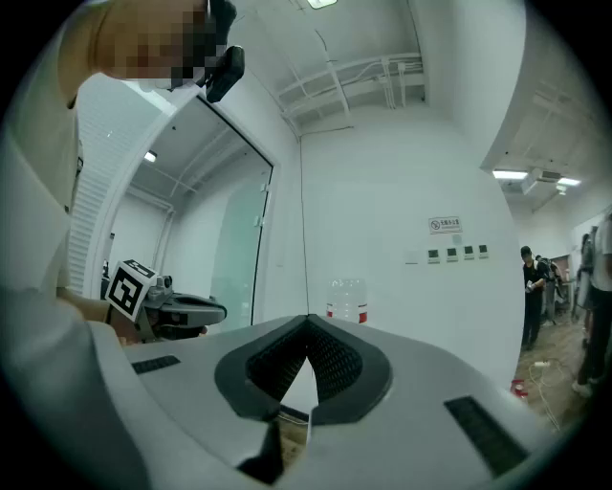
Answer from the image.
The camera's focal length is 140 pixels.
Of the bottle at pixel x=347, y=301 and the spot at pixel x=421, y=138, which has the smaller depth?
The bottle at pixel x=347, y=301

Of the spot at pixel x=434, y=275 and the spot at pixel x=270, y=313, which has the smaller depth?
The spot at pixel x=434, y=275

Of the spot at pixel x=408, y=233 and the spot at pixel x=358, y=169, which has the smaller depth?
The spot at pixel x=408, y=233

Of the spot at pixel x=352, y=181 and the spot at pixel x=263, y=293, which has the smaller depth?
The spot at pixel x=263, y=293

